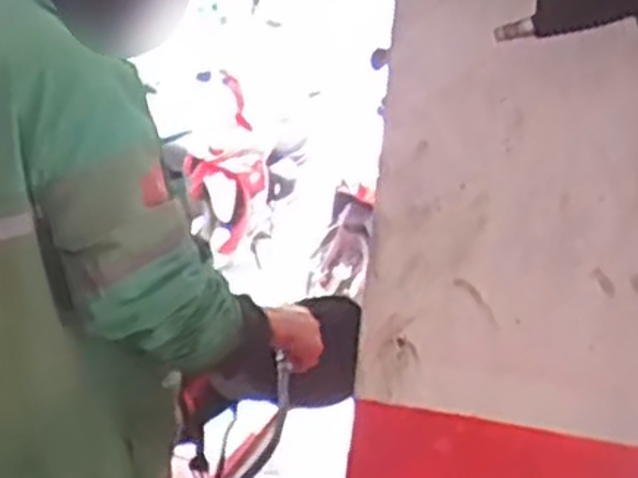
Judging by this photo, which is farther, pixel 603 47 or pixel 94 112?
pixel 94 112

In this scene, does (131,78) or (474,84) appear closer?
(474,84)

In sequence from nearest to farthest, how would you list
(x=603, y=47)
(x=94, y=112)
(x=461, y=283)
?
1. (x=603, y=47)
2. (x=461, y=283)
3. (x=94, y=112)

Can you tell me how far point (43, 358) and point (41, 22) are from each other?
0.336 m

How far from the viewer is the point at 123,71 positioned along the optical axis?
3.248 ft

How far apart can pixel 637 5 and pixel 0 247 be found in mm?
628

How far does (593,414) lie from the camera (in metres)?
0.884

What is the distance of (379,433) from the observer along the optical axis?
0.924m

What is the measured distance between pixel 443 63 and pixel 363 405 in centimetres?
32.7

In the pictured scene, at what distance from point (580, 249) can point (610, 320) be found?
70mm

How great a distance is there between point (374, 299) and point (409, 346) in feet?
0.177

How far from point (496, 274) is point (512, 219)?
53mm

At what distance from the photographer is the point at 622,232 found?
2.681ft

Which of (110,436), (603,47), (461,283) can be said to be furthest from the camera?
(110,436)

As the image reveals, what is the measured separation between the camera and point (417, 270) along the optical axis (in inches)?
34.44

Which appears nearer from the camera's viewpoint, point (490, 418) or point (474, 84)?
point (474, 84)

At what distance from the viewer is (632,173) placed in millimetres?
804

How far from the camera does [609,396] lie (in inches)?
34.52

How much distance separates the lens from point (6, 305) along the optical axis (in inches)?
39.13

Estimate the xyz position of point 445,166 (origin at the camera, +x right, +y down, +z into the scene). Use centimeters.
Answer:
(10.9, -6.3, 84.5)

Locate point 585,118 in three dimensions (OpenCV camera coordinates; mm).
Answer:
(222, -100, 807)

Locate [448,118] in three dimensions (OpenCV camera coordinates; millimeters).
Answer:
(110, -103, 830)

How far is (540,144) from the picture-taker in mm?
818
